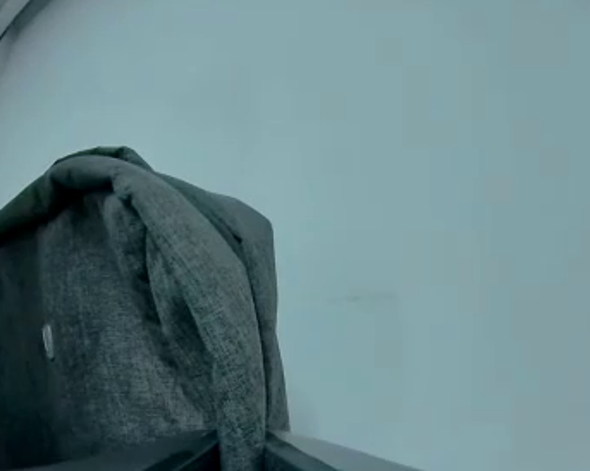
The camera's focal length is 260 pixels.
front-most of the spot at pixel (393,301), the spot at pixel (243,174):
the spot at pixel (393,301)
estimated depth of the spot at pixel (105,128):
52cm
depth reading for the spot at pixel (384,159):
40cm
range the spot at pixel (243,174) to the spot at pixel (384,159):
22cm
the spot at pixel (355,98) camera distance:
42cm
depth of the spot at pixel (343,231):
39cm
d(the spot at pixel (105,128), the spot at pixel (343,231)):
58cm
